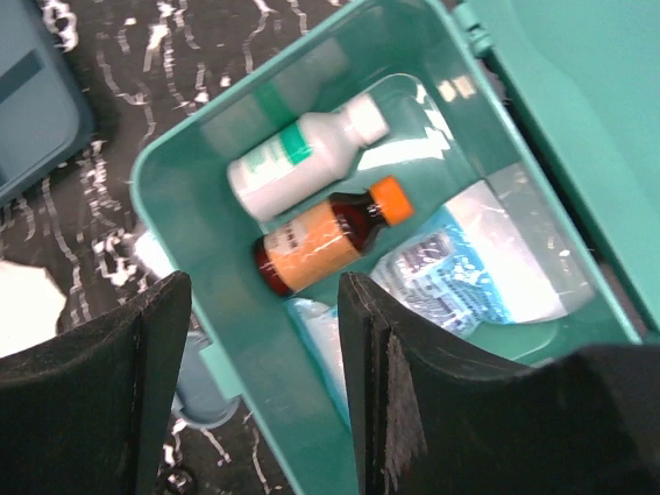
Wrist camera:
(1) Quick one: is the white bottle right or left of the gripper in the frame?
a. right b. left
Solution: a.
(2) How should the gripper move laterally to back off from the orange cap at (387, 191): to the right or to the left?
a. right b. left
Solution: b.
